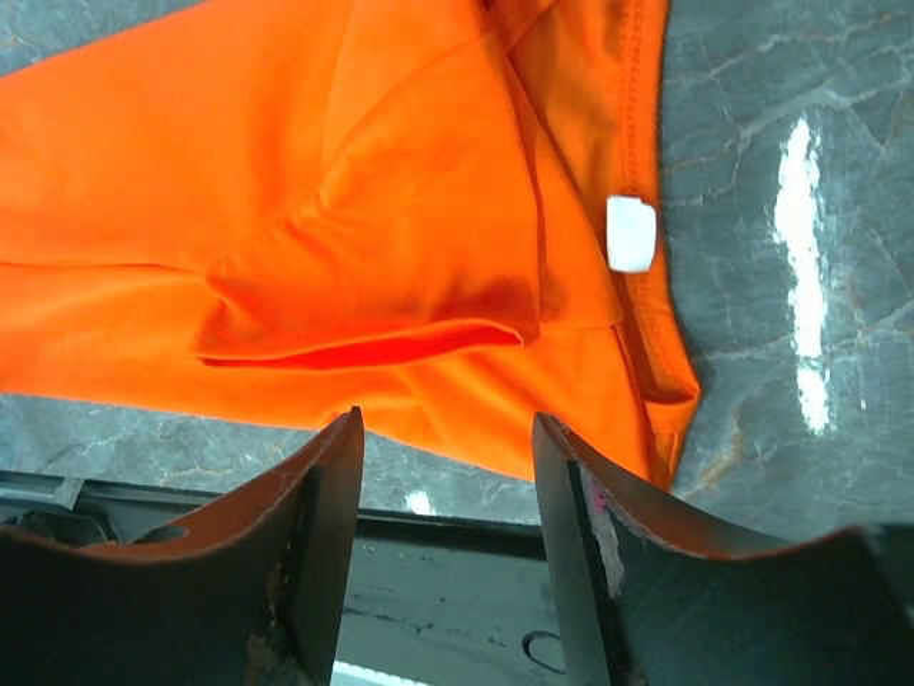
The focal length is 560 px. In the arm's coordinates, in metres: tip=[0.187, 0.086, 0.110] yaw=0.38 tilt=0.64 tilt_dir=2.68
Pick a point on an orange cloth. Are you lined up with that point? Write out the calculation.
Orange cloth: pixel (283, 213)
Going straight down, the gripper lands at: (529, 336)
Offset right in the picture ≈ -0.124 m
Offset up in the picture ≈ 0.032 m
Picture right, in the arm's axes = (cos(yaw), sin(yaw)) = (cos(0.38), sin(0.38)) = (0.929, 0.371)
Picture up, in the arm's axes = (-sin(yaw), cos(yaw)) = (-0.371, 0.929)
Move = offset right × picture right + offset up × picture up = -0.124 × (0.929, 0.371) + 0.032 × (-0.371, 0.929) = (-0.127, -0.016) m
Goal = tip + move = (0.187, 0.086) + (-0.127, -0.016) = (0.060, 0.070) m
Distance to move = √((-0.127)² + (-0.016)²) = 0.128 m
Lined up (within 0.02 m)? 0.128 ≥ 0.02, so no
